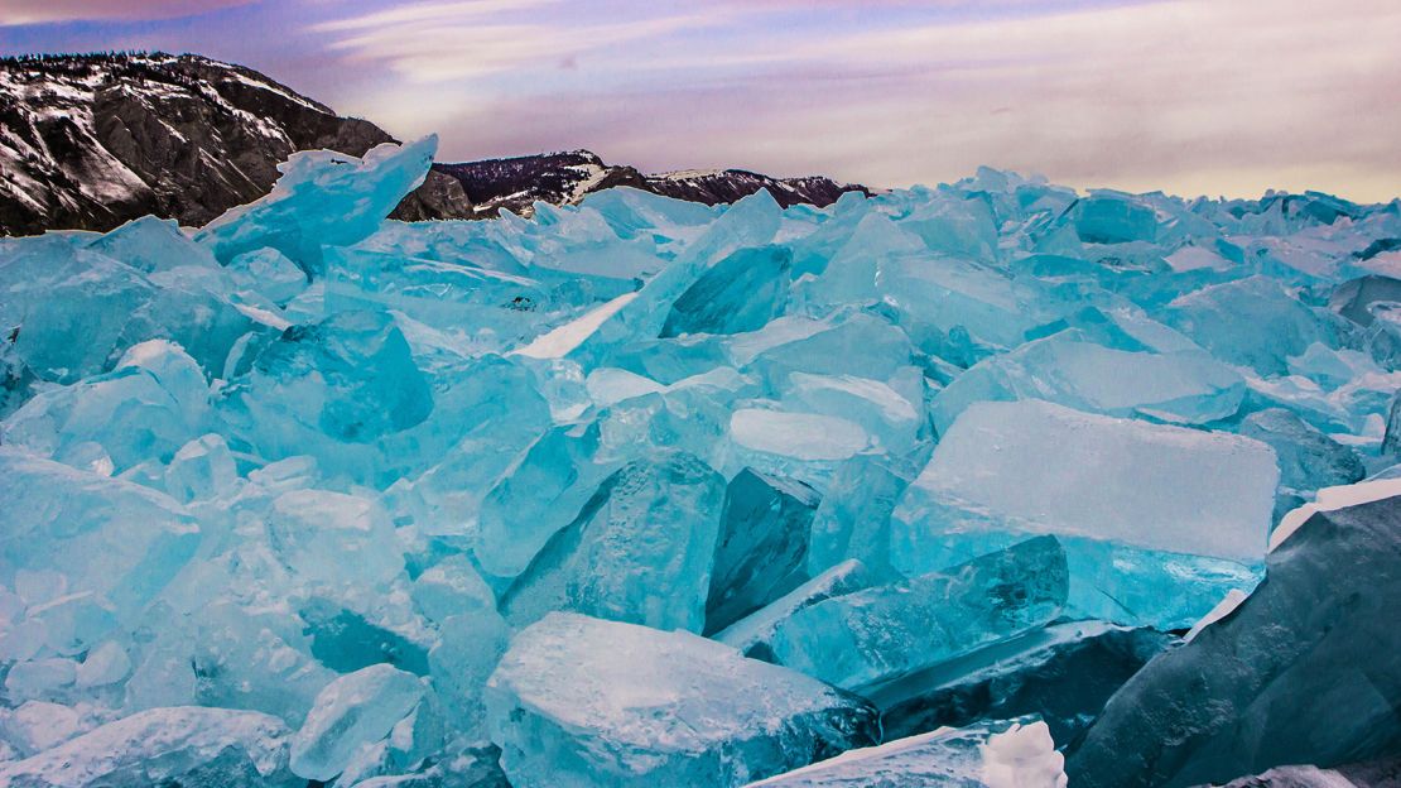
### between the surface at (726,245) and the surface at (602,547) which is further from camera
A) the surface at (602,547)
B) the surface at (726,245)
B

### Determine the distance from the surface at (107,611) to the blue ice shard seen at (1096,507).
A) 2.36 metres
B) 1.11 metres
A

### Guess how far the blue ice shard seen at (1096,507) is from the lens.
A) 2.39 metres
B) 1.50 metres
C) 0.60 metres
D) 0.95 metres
A

